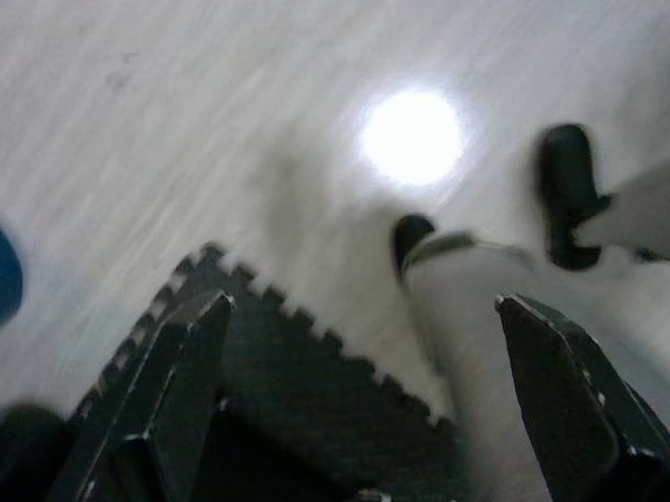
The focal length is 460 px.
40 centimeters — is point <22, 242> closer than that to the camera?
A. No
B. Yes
A
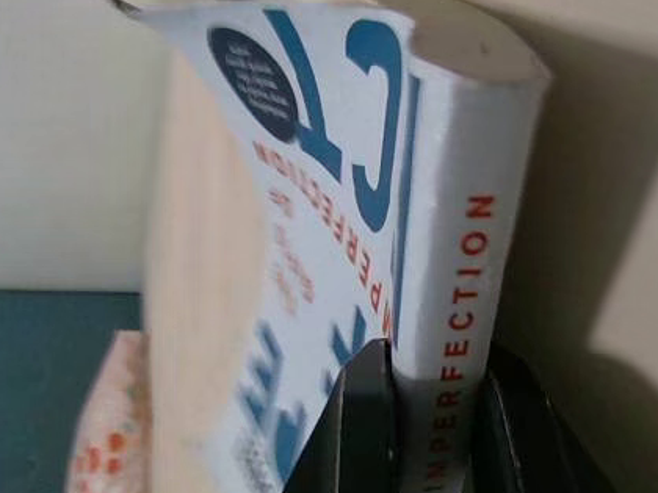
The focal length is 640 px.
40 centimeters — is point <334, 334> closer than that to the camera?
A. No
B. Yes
B
